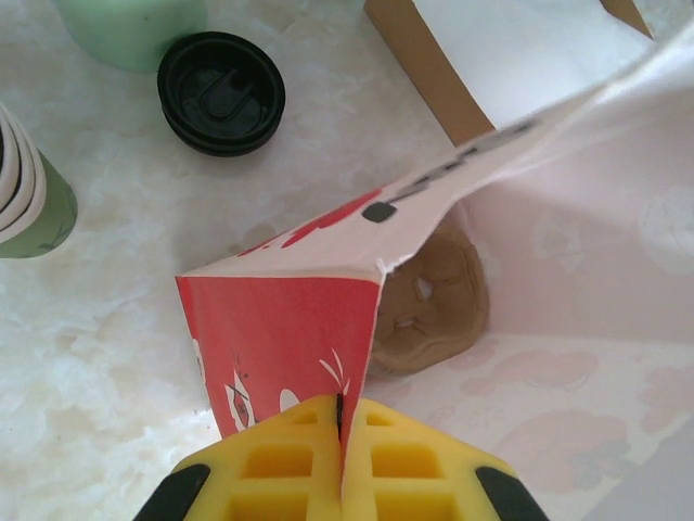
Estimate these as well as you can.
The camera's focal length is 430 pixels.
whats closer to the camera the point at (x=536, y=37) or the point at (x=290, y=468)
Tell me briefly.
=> The nearer one is the point at (x=290, y=468).
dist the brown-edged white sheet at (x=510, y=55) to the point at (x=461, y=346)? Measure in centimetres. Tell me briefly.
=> Straight line: 25.2 cm.
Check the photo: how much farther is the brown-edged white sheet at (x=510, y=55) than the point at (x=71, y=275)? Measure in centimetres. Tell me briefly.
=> Looks like 6.3 cm.
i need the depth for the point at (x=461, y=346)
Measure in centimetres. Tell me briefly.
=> 31.6 cm or so.
